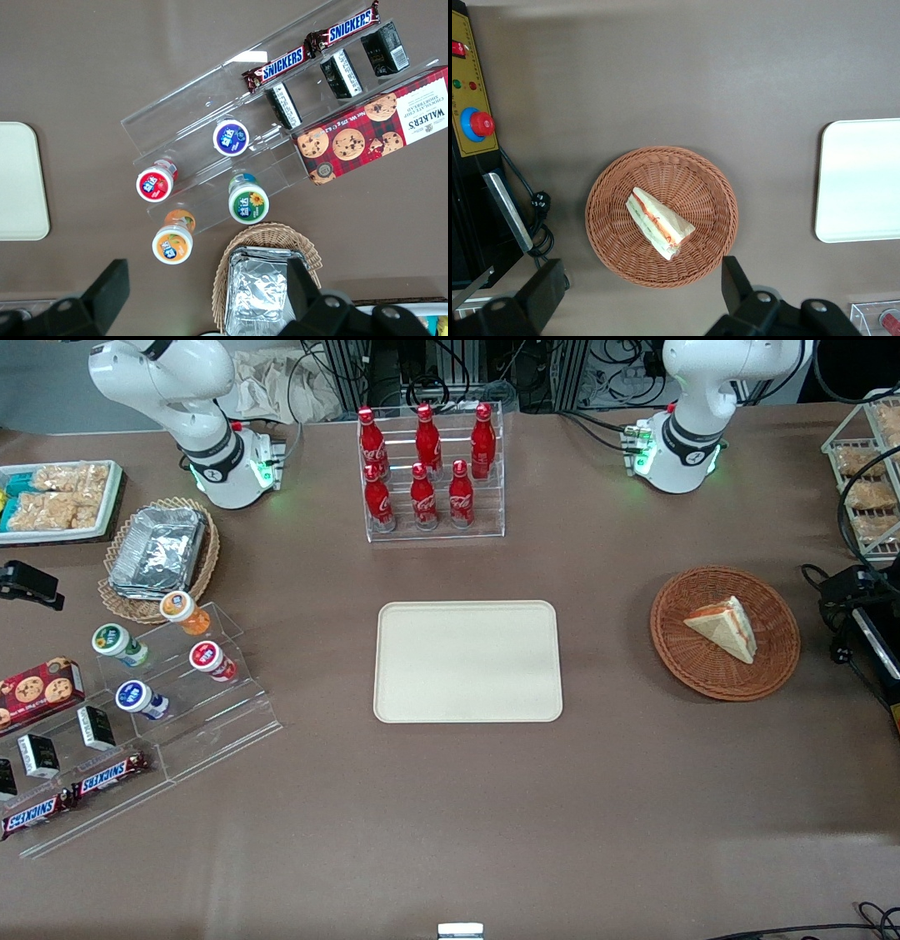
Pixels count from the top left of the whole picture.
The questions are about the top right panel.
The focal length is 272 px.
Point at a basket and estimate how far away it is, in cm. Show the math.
Position in the image: (620, 239)
Edges: (585, 217), (737, 217)
Size in pixels = 737 - 585 = 152 px
Real size ~ 29.1 cm
Depth = focal length * real size / size in pixels = 272 * 29.1 / 152 = 52.1 cm
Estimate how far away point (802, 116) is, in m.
0.539
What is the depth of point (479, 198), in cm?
45.4
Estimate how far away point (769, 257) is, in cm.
60.8
